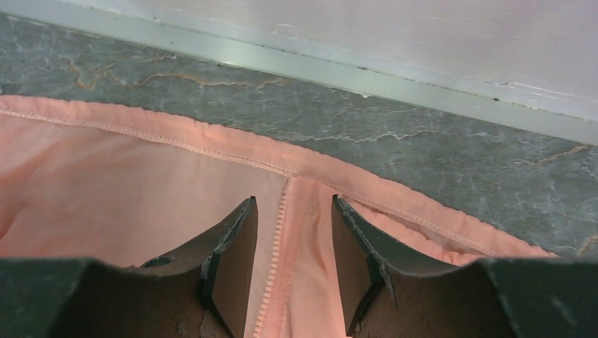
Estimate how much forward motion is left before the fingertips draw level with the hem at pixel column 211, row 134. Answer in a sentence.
The forward offset of the hem at pixel column 211, row 134 from the gripper's fingertips along the tool axis is 7.0 centimeters.
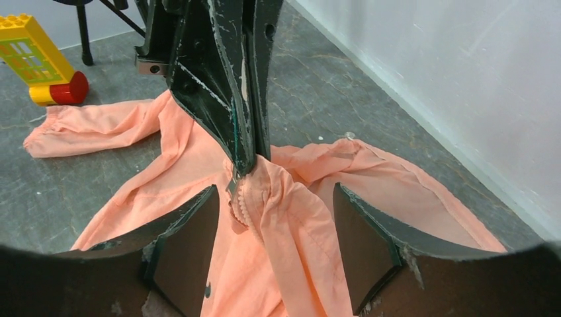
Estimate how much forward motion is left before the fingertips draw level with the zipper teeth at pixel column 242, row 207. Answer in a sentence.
The forward offset of the zipper teeth at pixel column 242, row 207 from the gripper's fingertips along the tool axis is 0.6 centimeters.
